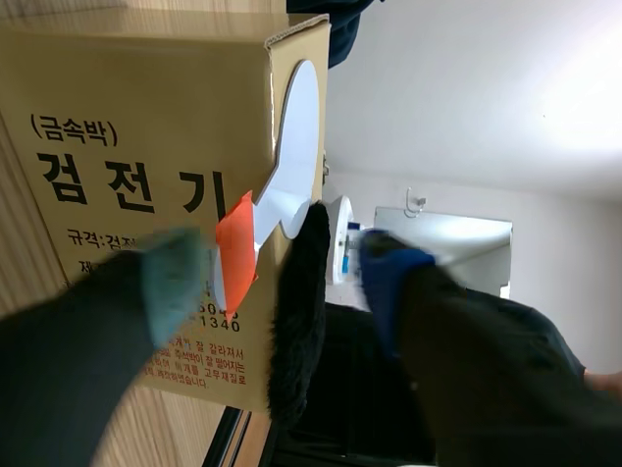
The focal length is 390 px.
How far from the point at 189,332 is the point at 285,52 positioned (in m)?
0.121

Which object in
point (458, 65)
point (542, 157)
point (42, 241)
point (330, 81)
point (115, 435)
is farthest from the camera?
point (542, 157)

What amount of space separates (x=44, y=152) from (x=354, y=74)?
1.572 meters

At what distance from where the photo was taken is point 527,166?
6.660ft

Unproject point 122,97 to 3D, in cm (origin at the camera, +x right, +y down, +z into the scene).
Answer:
(-5.7, -4.1, 11.5)

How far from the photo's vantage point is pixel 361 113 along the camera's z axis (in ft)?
6.030

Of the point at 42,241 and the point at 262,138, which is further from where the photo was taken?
the point at 42,241

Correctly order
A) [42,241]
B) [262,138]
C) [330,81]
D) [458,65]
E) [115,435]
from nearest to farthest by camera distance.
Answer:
[262,138] < [42,241] < [115,435] < [458,65] < [330,81]

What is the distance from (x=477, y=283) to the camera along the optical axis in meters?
2.594

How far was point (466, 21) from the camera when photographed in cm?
119.2

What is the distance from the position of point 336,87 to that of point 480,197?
1.294 meters

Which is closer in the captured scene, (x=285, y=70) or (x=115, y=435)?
(x=285, y=70)

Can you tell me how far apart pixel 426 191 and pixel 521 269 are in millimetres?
750

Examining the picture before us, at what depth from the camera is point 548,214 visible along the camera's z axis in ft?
7.627

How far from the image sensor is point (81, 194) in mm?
140

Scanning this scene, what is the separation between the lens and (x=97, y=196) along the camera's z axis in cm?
13.8

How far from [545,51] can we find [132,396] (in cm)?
151.7

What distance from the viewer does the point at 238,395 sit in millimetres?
185

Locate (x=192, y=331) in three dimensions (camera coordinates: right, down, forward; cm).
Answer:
(-5.2, 4.3, 16.8)

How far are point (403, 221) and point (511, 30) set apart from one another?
153.7 centimetres

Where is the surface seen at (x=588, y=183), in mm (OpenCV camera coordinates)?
(1537, -275, 2080)

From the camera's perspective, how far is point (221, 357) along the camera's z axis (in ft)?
0.570

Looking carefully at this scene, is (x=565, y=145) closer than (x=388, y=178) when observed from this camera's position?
Yes
